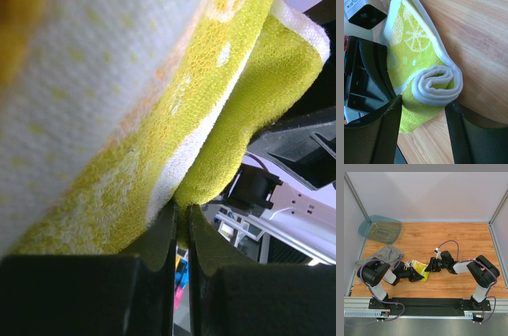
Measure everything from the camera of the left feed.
Compare the depth of the spot at (x=41, y=262) and the cloth at (x=222, y=126); which is closer to the camera?
Answer:
the spot at (x=41, y=262)
Give the 3D distance separating the spot at (x=302, y=57) and the spot at (x=268, y=90).
Answer:
~1.9 centimetres
What's the depth to the spot at (x=166, y=302)?
Answer:
~5.2 centimetres
Is it the spot at (x=21, y=290) or the spot at (x=268, y=90) that's closer to the camera?
Answer:
the spot at (x=21, y=290)
Estimate how far the cloth at (x=222, y=126) lies from the spot at (x=41, y=262) in the physical scene.
Answer:
~11.2 centimetres
In the actual world, the spot at (x=166, y=302) is how far from the spot at (x=21, y=290)?
Answer:
~2.9 centimetres
